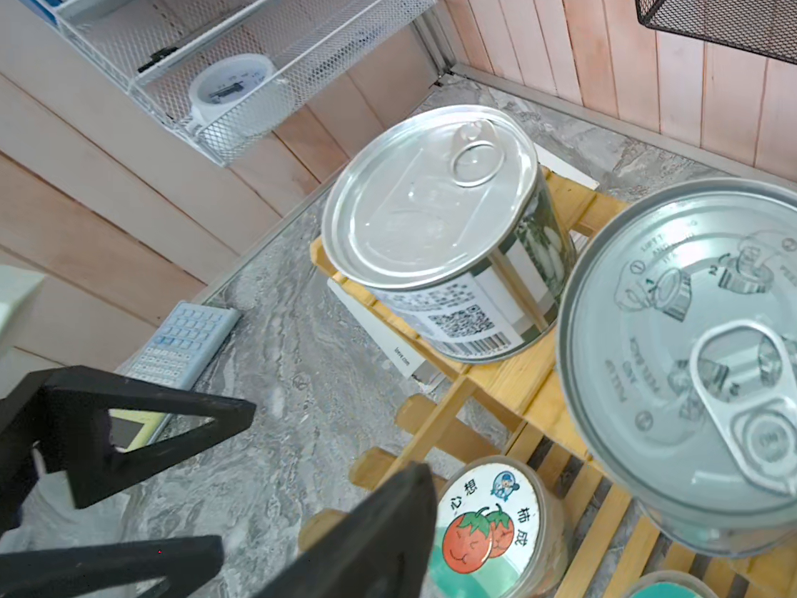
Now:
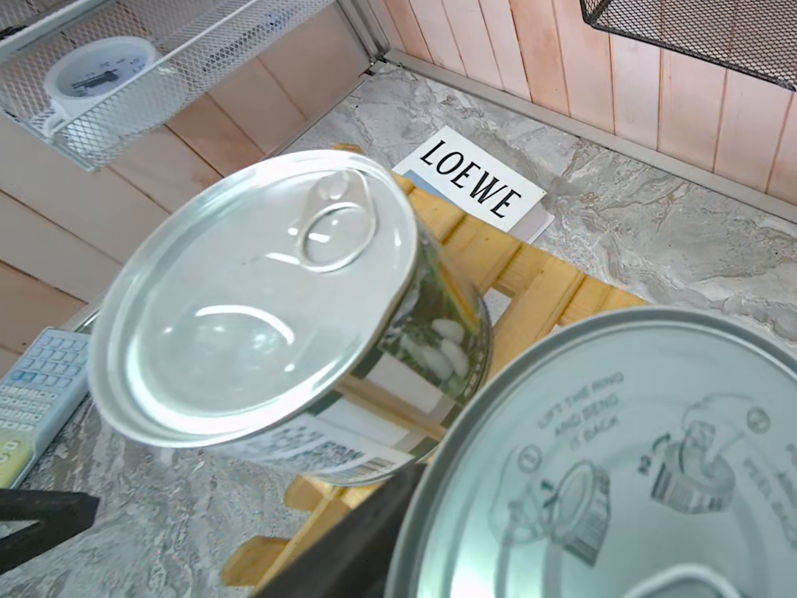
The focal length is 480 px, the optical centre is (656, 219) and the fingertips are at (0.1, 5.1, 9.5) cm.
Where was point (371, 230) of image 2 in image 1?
[501, 159]
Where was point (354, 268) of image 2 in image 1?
[491, 183]
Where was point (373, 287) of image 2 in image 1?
[507, 194]
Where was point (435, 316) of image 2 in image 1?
[546, 224]
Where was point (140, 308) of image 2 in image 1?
[352, 201]
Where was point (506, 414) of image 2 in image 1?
[620, 243]
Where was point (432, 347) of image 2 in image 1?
[543, 247]
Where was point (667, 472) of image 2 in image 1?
[728, 273]
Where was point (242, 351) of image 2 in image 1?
[419, 237]
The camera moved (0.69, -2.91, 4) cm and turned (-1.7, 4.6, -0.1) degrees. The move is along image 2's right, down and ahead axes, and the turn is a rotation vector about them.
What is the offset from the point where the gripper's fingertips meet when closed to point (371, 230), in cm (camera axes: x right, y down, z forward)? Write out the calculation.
In image 1: (501, 159)
Lens distortion: small
Without the rotation = (501, 159) rotated by (1.7, -4.6, 0.1) degrees = (457, 142)
Disparity in y = 142 - 230 = -88 px
Pixels from centre = 142 - 219 = -77 px
Depth = (focal length · move down - pixels from centre · move ahead) / disparity = (480 · (-2.91) - (-77) · 4) / (-88) = (-1396.8 - (-308)) / (-88) = -1088.8 / (-88) = 12.4 cm
Right of the camera = (x - centre x) · depth / focal length = (371 - 656) · 12.4 / 480 = -7.4 cm
Down from the camera = (y - centre y) · depth / focal length = (230 - 219) · 12.4 / 480 = 0.3 cm
Offset = (right, down, depth) - fingertips = (-7.4, 0.3, 12.4) - (0.1, 5.1, 9.5) = (-7.5, -4.8, 2.9) cm
Is that point where the fingertips would close? no
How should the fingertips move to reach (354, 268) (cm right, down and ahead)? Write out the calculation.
In image 1: (491, 183)
Lens distortion: small
Without the rotation = (491, 183) rotated by (1.7, -4.6, 0.1) degrees = (446, 167)
Disparity in y = 167 - 268 = -101 px
Pixels from centre = 167 - 219 = -52 px
Depth = (focal length · move down - pixels from centre · move ahead) / disparity = (480 · (-2.91) - (-52) · 4) / (-101) = (-1396.8 - (-208)) / (-101) = -1188.8 / (-101) = 11.8 cm
Right of the camera = (x - centre x) · depth / focal length = (354 - 656) · 11.8 / 480 = -7.4 cm
Down from the camera = (y - centre y) · depth / focal length = (268 - 219) · 11.8 / 480 = 1.2 cm
Offset = (right, down, depth) - fingertips = (-7.4, 1.2, 11.8) - (0.1, 5.1, 9.5) = (-7.5, -3.9, 2.3) cm
Is that point where the fingertips would close? no
